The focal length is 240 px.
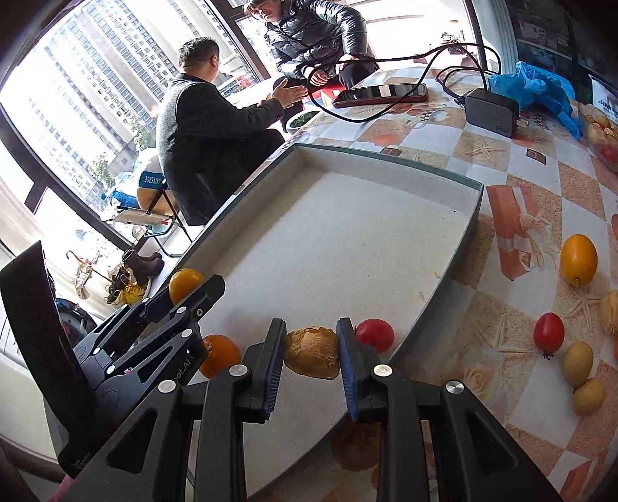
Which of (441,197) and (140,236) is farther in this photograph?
(140,236)

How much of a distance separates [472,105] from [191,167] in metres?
0.79

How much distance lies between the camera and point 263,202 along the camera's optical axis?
25.3 cm

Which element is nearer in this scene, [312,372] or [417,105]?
[312,372]

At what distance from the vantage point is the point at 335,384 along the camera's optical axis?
0.14m

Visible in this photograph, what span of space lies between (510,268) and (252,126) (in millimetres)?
840

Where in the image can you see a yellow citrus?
(578, 260)

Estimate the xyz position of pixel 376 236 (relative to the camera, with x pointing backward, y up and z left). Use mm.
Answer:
(-182, 21, -51)

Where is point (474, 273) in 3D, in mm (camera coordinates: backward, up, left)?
(-135, -7, -111)

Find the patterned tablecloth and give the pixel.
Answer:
(541, 185)

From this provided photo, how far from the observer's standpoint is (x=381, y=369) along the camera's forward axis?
2.98 inches

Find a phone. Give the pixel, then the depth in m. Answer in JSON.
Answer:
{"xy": [381, 93], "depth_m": 0.308}

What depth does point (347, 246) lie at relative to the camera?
0.19 meters

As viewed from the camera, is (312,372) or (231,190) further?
(231,190)

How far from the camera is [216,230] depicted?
0.754 feet

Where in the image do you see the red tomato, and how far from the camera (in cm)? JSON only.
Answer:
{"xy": [374, 334], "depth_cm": 12.7}

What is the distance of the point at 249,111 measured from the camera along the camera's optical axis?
699 mm

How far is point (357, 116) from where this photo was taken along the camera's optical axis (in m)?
0.31

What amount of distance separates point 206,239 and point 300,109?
1.32 m

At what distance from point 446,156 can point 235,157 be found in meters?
0.71

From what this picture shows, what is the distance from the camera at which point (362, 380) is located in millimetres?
72
